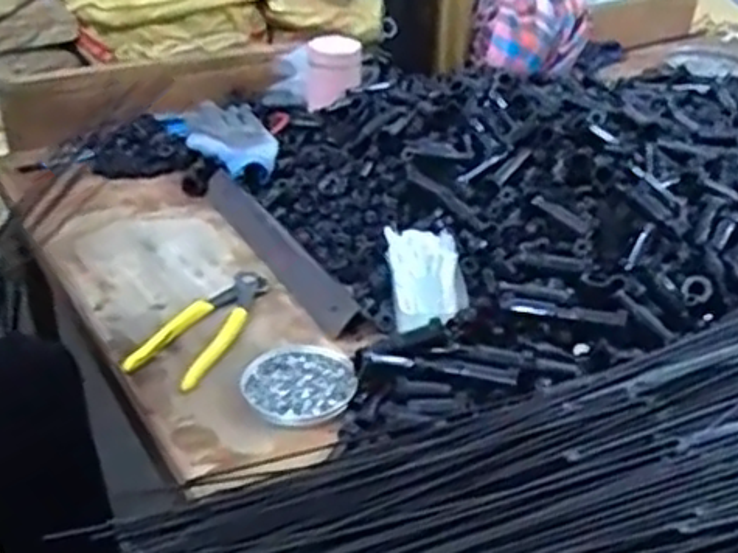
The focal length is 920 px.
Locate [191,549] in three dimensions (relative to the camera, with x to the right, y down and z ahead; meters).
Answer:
(-0.105, 0.162, 0.552)

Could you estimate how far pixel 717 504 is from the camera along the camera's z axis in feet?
1.774

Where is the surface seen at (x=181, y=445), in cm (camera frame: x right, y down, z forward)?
(-14.0, 12.6, 69.1)

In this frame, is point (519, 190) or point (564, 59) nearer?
point (519, 190)

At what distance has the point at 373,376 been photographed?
72.3cm

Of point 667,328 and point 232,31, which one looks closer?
point 667,328

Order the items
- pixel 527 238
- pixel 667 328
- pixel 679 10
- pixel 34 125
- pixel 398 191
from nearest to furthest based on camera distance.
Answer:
pixel 667 328 → pixel 527 238 → pixel 398 191 → pixel 34 125 → pixel 679 10

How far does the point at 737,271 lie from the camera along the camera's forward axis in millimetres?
791

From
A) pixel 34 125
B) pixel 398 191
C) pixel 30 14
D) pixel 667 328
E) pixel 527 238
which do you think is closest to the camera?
pixel 667 328

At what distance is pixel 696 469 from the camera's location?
573 mm

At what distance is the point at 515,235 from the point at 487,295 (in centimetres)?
9.0

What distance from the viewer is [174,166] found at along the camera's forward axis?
1.047 meters

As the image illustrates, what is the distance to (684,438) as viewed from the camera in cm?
59.9

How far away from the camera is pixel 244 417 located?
0.716 m

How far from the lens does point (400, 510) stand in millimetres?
566

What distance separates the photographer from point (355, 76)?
3.631ft

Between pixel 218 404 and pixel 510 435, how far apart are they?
0.238 meters

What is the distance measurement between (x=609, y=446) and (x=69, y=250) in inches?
22.04

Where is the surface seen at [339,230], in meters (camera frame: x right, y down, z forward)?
(-0.029, -0.045, 0.911)

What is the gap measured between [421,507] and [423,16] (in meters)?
0.819

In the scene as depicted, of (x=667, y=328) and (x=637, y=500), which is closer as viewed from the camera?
(x=637, y=500)

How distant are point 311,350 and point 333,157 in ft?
0.992

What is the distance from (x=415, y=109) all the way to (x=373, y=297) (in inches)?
11.01
